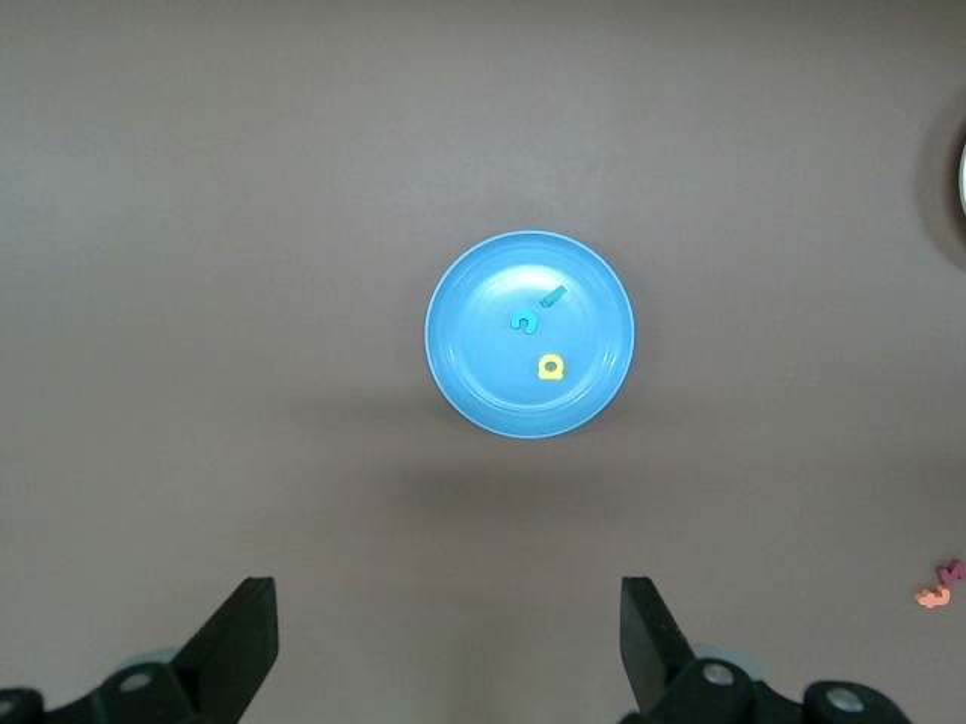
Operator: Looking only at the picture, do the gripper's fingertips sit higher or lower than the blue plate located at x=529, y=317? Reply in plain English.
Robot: The gripper's fingertips are lower in the picture.
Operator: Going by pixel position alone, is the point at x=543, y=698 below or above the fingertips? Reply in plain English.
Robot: The point at x=543, y=698 appears below the fingertips in the image.
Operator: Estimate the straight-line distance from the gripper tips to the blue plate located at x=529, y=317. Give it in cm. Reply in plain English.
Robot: 41.9 cm away.
